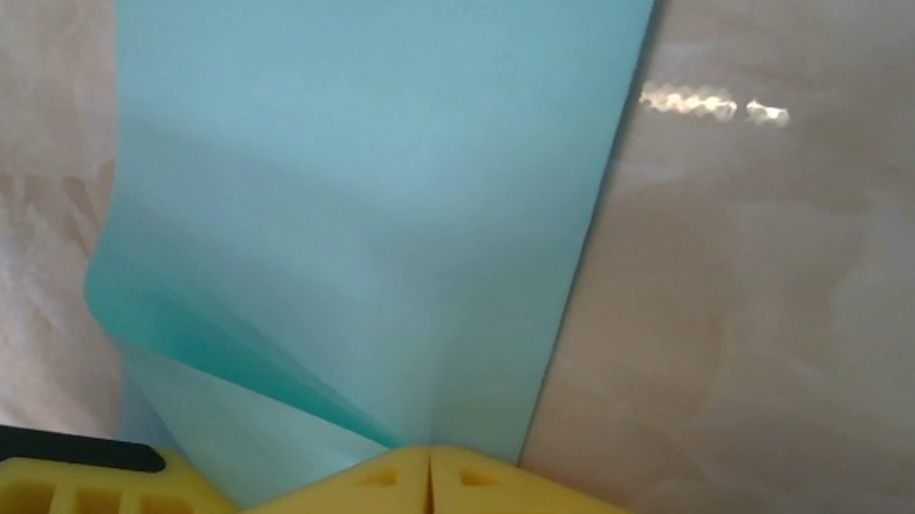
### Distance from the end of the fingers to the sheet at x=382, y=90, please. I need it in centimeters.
6

